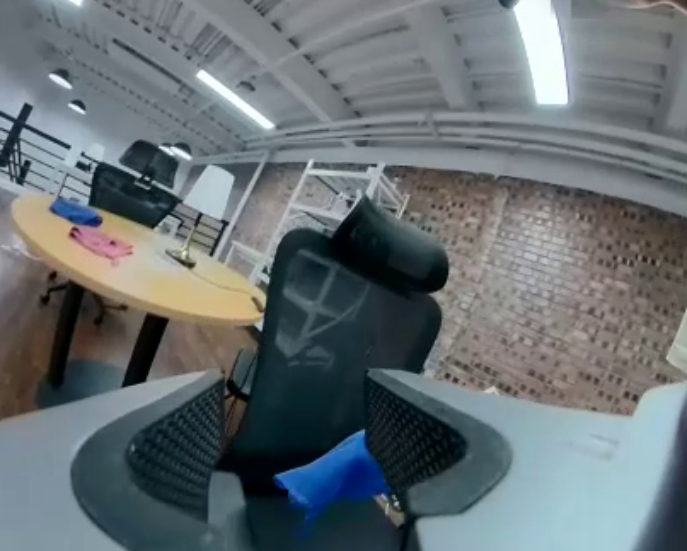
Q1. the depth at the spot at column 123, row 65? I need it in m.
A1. 2.52 metres.

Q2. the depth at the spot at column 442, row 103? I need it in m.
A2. 2.28 metres.

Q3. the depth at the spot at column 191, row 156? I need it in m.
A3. 4.17 metres.

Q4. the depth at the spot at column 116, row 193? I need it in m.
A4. 0.96 metres.

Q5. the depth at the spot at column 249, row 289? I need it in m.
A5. 1.00 metres.

